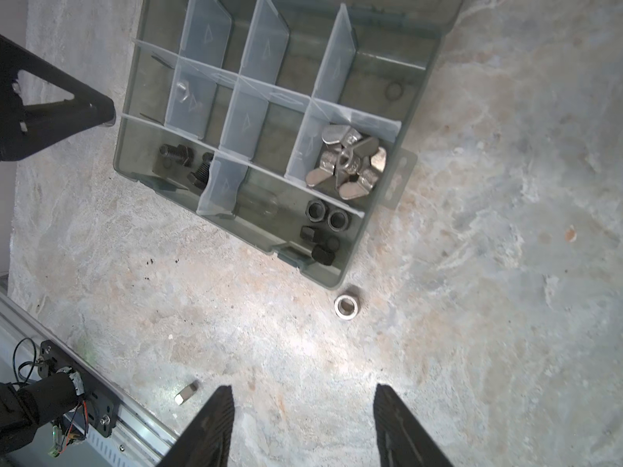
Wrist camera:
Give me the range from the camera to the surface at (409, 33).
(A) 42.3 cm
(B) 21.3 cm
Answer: (B) 21.3 cm
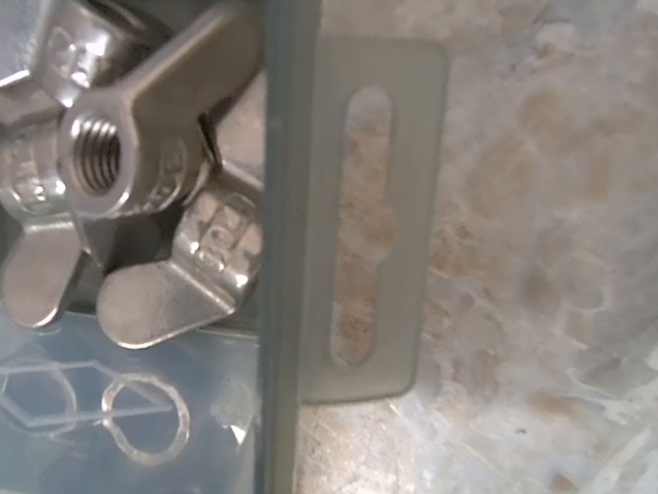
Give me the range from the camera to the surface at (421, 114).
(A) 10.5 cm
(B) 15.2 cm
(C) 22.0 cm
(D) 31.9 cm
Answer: (A) 10.5 cm
